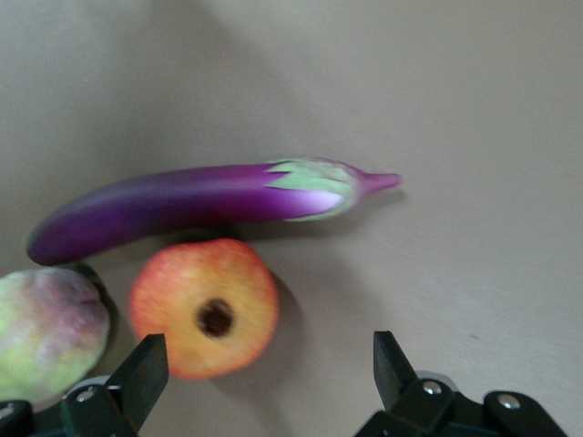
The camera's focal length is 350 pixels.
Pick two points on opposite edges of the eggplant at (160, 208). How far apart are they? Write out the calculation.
Real span: about 22.5 cm
Edges: (33, 231), (370, 173)
Apparent span = sqrt((370 - 33)^2 + (231 - 173)^2) = 342 px
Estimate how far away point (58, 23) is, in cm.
30.7
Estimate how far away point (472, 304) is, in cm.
20.3
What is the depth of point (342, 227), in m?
0.227
